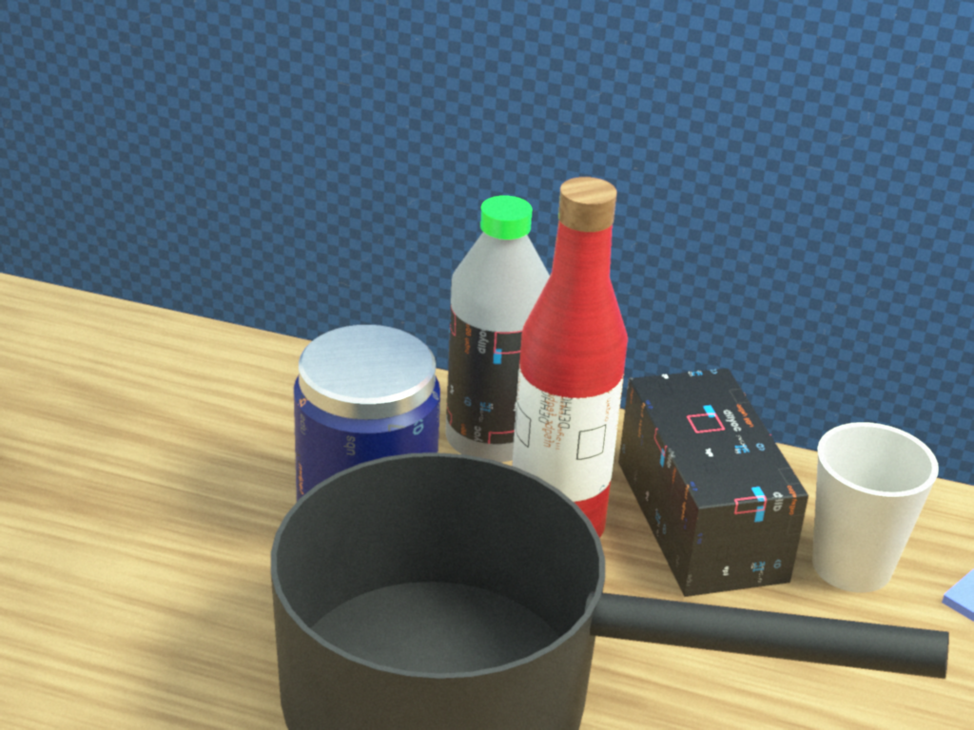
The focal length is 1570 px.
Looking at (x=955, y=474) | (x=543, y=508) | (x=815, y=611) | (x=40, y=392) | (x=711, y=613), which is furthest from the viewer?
(x=955, y=474)

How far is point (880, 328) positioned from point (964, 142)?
18.9 cm

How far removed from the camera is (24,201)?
62.30 inches

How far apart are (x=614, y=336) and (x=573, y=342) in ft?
0.085

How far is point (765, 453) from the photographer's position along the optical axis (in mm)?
924

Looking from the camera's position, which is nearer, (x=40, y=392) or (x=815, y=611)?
(x=815, y=611)

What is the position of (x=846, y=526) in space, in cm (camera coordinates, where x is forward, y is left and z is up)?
(90.0, -20.6, -9.2)

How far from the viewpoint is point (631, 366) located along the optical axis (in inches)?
57.81

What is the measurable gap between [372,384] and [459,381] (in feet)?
0.386

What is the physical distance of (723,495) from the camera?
89.0cm

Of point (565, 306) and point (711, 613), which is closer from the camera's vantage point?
point (711, 613)

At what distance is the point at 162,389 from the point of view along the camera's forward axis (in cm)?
106.5

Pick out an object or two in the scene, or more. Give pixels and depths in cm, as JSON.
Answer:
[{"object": "box", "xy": [711, 482], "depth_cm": 90.0}, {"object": "cup", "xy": [862, 517], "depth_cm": 89.0}]

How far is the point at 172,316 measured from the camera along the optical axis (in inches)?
44.86

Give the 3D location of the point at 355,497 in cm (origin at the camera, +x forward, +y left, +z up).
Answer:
(86.2, 7.2, -7.3)

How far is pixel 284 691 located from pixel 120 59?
0.824 meters

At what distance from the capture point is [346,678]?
74.4 centimetres

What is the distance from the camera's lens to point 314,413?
2.920 feet
